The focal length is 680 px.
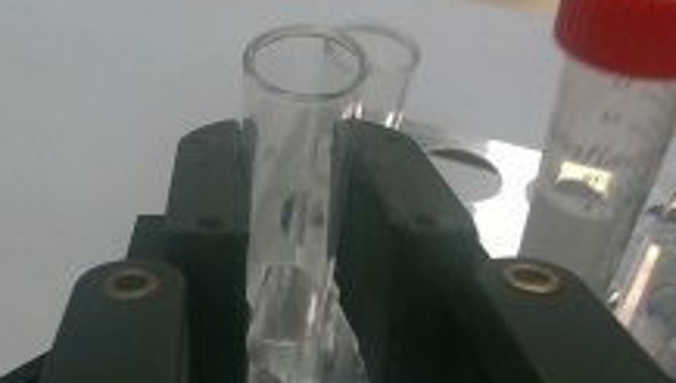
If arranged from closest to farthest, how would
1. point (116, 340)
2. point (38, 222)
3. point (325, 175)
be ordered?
point (116, 340)
point (325, 175)
point (38, 222)

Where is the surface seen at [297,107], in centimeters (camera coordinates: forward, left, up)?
(7.6, 0.5, 0.9)

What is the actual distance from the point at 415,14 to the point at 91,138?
0.597 ft

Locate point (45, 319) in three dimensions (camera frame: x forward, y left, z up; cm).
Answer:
(19.7, 8.9, -3.9)

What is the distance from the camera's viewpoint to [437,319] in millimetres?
81

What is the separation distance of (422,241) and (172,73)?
0.245 metres

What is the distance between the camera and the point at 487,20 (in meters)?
0.359

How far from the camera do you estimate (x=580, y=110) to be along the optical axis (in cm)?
9.9

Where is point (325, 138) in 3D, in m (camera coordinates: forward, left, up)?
(0.080, 0.002, 0.006)

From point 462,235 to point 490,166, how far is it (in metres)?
0.079

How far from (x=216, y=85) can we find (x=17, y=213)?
106mm

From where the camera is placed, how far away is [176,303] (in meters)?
0.068

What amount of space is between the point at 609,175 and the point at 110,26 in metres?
0.280

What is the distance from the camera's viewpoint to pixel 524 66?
0.329 m

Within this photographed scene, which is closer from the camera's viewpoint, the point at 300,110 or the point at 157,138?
the point at 300,110

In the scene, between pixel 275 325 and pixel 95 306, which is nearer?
pixel 95 306

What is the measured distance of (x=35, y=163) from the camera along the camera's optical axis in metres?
0.247

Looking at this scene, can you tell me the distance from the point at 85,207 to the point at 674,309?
0.183 metres

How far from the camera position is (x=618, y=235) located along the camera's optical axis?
0.369ft

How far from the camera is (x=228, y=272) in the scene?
0.248 feet

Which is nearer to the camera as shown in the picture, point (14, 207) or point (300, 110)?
point (300, 110)

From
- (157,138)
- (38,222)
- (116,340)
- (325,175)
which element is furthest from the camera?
(157,138)

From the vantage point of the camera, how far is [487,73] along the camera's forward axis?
32.1 cm
